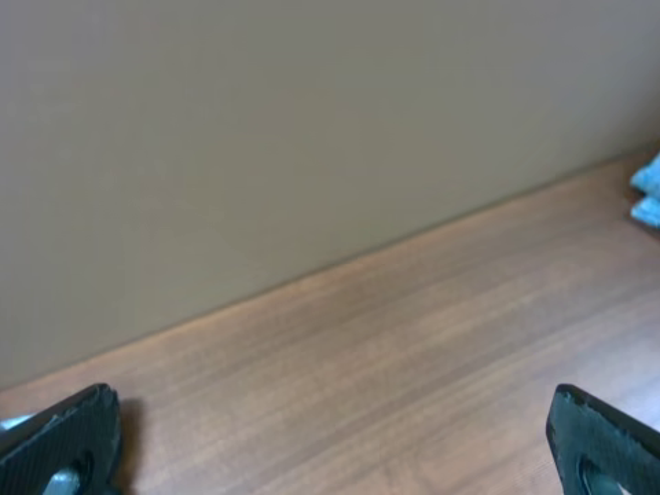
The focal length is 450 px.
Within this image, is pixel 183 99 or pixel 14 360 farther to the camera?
pixel 14 360

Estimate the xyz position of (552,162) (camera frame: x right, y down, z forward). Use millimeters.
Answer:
(354, -135, 703)

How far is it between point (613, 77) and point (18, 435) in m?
0.754

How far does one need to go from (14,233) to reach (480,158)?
55.8 cm

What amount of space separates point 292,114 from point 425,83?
0.510ft

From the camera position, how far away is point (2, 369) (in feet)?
1.762

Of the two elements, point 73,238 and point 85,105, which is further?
point 73,238

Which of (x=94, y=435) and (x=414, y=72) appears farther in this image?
(x=414, y=72)

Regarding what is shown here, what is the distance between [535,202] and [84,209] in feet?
2.103

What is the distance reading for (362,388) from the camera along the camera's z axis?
1.723ft

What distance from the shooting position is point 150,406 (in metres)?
0.530

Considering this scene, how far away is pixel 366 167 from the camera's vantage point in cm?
54.2

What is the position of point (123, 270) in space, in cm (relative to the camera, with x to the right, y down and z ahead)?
(-23.4, 2.6, 50.5)

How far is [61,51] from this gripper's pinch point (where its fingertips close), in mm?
357

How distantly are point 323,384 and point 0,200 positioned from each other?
37.6 centimetres

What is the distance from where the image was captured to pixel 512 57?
510 mm

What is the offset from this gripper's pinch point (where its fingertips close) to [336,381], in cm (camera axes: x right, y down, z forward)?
(0.7, 12.6, 43.8)

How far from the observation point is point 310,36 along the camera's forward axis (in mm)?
398

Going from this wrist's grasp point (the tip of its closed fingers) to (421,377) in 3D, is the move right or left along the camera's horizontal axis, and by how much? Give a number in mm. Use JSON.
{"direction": "right", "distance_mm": 109}

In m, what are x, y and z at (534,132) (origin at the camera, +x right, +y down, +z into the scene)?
(0.291, -0.164, 0.629)

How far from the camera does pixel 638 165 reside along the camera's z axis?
0.761 meters

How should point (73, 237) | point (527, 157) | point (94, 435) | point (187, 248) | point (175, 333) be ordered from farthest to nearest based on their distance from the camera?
1. point (527, 157)
2. point (175, 333)
3. point (187, 248)
4. point (73, 237)
5. point (94, 435)

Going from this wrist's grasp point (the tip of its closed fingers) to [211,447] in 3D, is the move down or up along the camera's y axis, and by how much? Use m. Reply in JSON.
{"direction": "down", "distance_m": 0.187}

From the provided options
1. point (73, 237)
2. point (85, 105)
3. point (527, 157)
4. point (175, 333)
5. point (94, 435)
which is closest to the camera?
point (94, 435)

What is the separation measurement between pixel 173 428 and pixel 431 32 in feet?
1.677

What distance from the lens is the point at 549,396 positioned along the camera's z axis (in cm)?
49.9

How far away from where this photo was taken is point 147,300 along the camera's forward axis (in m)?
0.555
